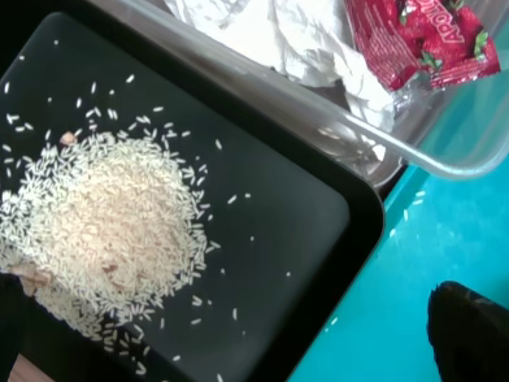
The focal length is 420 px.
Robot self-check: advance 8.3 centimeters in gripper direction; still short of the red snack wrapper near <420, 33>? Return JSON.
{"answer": true}
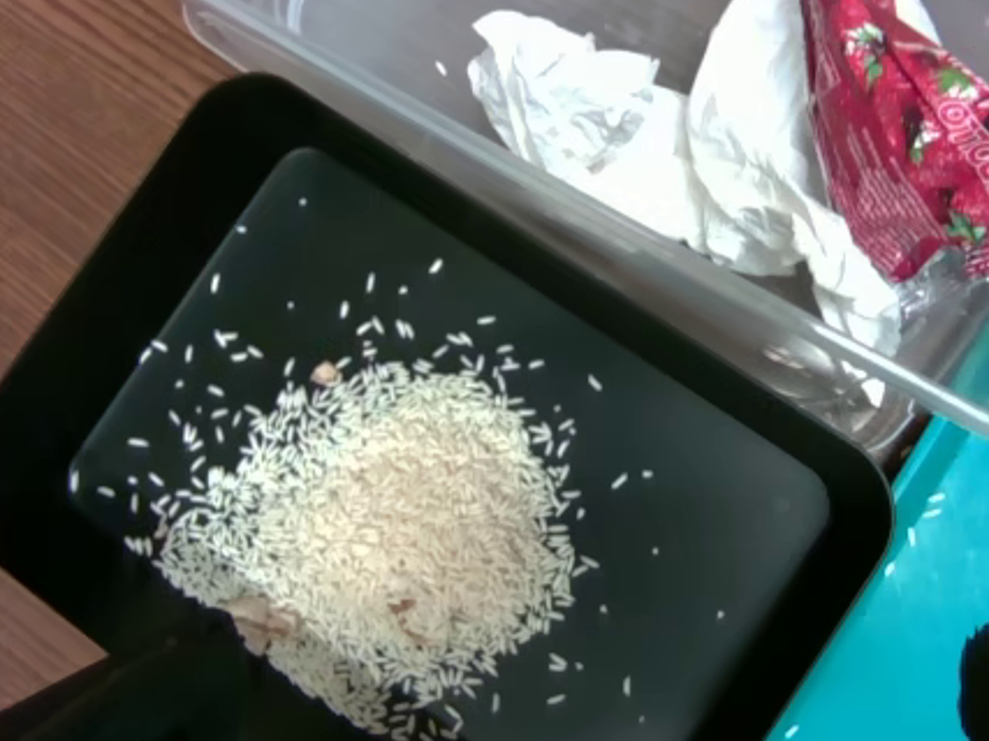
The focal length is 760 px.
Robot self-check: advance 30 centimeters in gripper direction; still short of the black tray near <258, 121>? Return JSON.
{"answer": false}
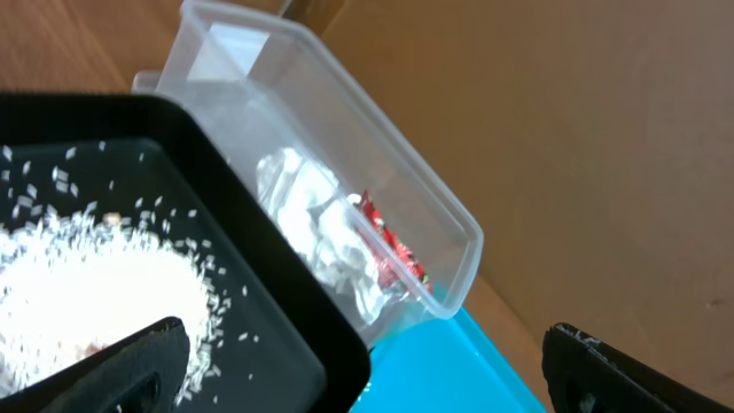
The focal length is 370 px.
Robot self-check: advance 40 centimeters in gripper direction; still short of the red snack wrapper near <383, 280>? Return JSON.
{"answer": false}
